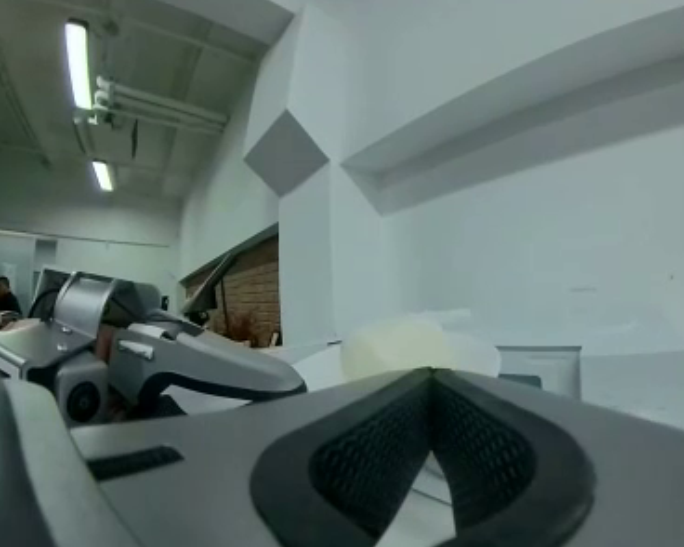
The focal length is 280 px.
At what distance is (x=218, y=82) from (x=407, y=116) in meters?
2.871

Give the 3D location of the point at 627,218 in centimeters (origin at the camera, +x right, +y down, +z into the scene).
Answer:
(52.1, -9.0, 34.0)

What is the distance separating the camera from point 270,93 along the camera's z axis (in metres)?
0.933

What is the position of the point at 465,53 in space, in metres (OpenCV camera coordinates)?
(0.240, -0.488, 0.465)

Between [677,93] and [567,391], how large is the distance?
24.02 inches

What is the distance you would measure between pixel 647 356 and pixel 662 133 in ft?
1.656

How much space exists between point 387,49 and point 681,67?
773 mm

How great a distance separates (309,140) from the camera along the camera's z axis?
830mm

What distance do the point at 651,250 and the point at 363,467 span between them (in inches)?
23.36

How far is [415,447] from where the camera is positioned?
3.88 inches

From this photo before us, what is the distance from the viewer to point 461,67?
1.564ft

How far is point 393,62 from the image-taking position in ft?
2.176

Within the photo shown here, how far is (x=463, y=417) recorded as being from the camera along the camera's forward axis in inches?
3.33

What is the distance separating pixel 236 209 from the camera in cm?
203.7

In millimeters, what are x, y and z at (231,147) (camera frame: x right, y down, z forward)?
(-1020, -1052, 2408)

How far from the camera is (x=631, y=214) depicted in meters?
0.333

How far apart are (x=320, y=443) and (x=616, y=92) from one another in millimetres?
725

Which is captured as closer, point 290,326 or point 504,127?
point 504,127

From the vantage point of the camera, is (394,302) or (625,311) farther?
(394,302)

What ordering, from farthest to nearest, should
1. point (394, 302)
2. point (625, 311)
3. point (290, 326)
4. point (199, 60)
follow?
point (199, 60) → point (290, 326) → point (394, 302) → point (625, 311)

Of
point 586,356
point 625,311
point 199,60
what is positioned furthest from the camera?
point 199,60

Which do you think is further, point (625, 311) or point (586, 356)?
point (625, 311)

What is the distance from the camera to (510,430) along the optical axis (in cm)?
6.2
